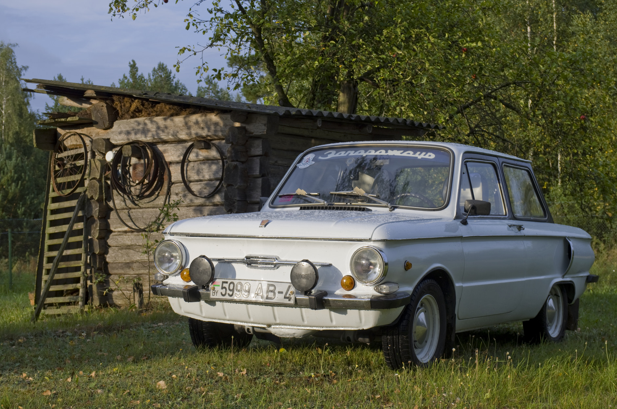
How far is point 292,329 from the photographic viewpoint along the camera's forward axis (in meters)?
4.36

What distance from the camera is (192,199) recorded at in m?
9.99

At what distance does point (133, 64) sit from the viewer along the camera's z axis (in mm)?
57230

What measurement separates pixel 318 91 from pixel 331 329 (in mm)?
12991

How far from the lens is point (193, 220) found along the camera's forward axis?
4899 mm

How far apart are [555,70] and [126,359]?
11535 mm

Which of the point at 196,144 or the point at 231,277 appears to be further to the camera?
the point at 196,144

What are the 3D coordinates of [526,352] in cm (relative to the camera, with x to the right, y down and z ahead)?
(189, 128, 572)

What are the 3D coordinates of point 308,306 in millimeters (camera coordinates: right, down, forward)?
(0, 632, 4094)

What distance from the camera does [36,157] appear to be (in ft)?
129

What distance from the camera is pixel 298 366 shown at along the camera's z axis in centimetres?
488

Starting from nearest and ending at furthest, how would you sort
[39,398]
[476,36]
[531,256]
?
[39,398]
[531,256]
[476,36]

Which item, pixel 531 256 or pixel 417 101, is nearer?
pixel 531 256

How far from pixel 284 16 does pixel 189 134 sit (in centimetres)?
622

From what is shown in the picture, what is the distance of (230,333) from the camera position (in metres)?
5.37

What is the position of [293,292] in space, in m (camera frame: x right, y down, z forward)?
(-0.10, 0.56, 4.18)

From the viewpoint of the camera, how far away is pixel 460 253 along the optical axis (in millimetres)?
4866

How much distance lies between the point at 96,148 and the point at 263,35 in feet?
20.8

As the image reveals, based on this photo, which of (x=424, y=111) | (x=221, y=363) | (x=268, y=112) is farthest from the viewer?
(x=424, y=111)

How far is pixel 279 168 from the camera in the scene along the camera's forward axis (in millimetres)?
9797

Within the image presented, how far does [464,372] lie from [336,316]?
1084 mm

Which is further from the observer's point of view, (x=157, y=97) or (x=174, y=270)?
(x=157, y=97)

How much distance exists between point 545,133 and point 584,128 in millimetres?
792
